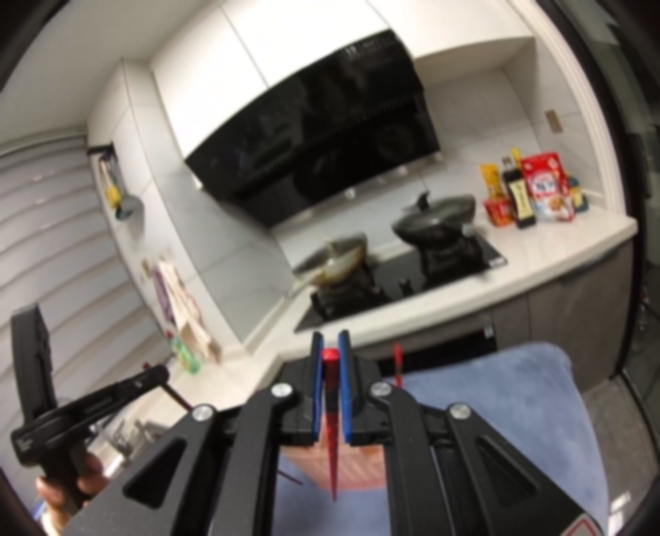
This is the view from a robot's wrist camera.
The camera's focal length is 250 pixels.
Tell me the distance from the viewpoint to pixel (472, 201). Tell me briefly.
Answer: 28.2 inches or so.
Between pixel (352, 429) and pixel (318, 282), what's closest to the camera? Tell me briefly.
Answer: Closer: pixel (352, 429)
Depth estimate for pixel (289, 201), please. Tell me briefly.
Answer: Roughly 43.9 inches.
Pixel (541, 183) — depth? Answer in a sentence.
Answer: Its depth is about 25.3 inches.
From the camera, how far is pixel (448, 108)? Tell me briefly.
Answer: About 34.1 inches from the camera.
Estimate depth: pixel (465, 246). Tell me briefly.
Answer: Looks like 31.5 inches.
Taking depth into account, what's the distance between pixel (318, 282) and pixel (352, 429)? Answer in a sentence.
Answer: It comes to 33.2 inches.
